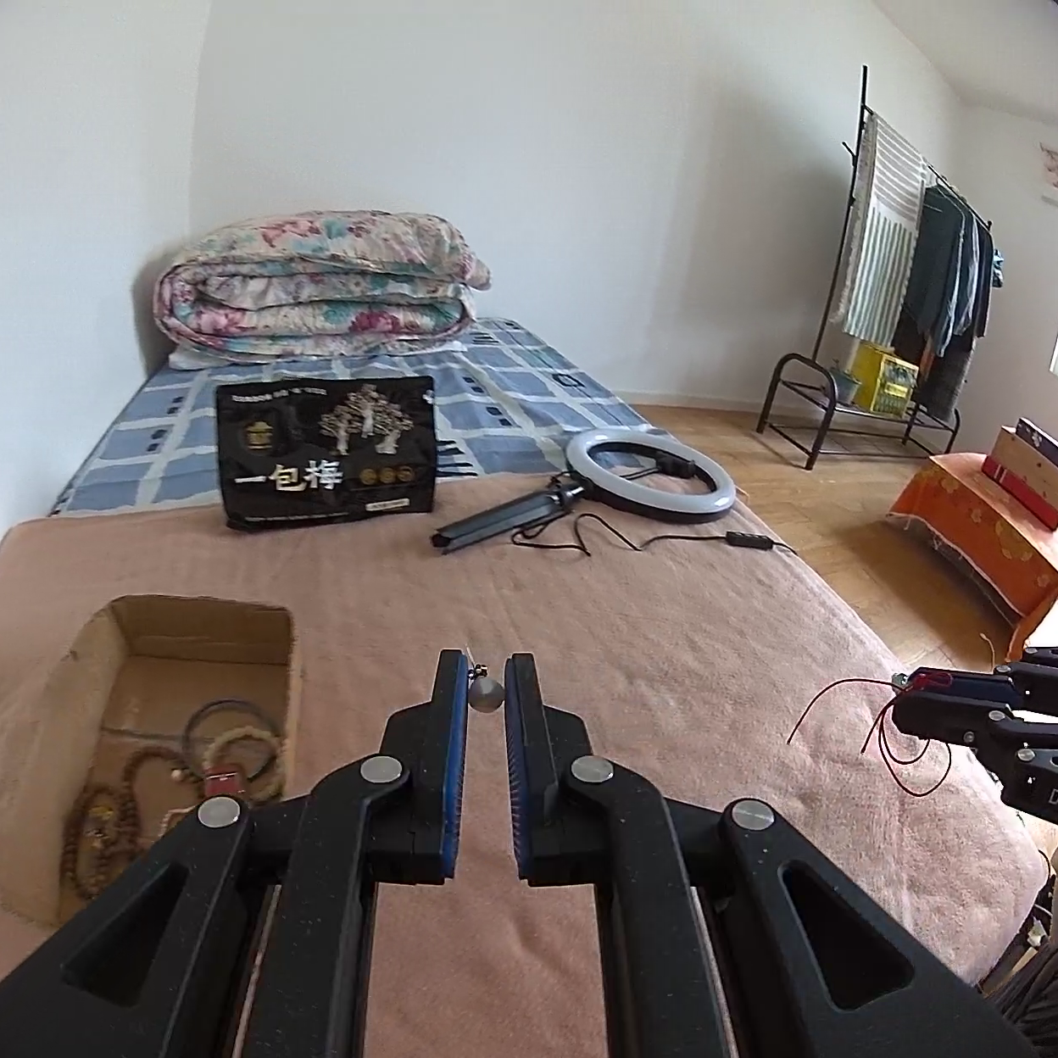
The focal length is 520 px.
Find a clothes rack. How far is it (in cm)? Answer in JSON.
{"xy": [821, 392], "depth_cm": 174.6}
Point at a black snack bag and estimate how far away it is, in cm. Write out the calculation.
Location: (303, 449)
Edges: (323, 379), (332, 522)
Size in the image = √((332 - 323)² + (522 - 379)²) = 143 px
Real size ≈ 15.1 cm
Distance from the camera = focal length · real size / size in the image = 520 · 15.1 / 143 = 54.9 cm
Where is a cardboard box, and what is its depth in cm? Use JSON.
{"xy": [147, 659], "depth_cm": 35.9}
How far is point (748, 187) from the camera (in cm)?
152.5
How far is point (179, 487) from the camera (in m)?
0.603
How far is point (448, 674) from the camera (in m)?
0.109
